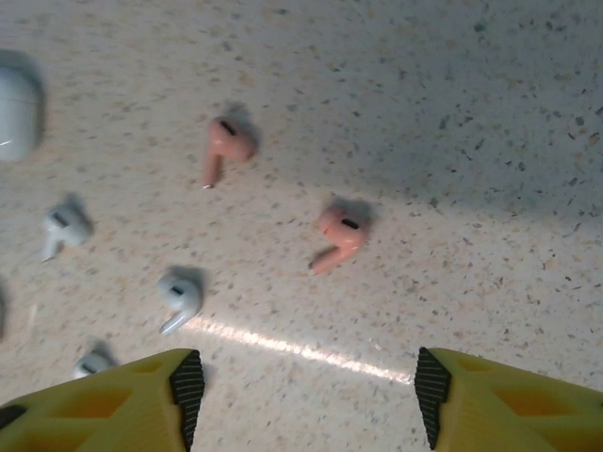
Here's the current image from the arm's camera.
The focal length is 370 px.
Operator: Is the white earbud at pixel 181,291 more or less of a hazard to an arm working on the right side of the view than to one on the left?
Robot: less
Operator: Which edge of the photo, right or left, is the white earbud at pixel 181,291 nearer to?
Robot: left
